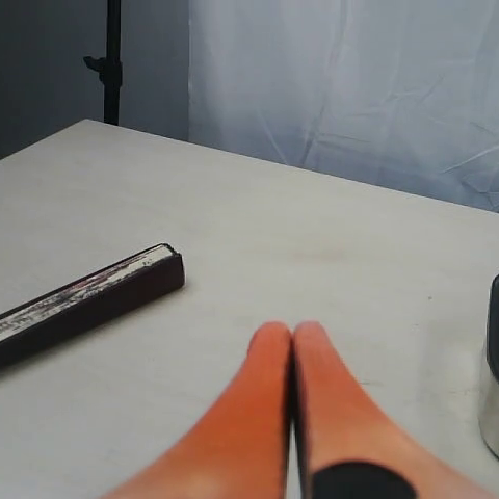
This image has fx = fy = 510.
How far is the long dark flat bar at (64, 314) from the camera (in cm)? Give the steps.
Physical size ≈ 3.7 cm
Edge pixels: (54, 291), (74, 336)
Size in the image = sqrt((74 - 54)^2 + (336 - 291)^2) = 49 px
Depth = focal length * physical size / size in the image = 510 * 3.7 / 49 = 38.5 cm
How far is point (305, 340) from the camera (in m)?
0.10
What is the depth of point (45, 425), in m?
0.31
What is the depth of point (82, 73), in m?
1.10
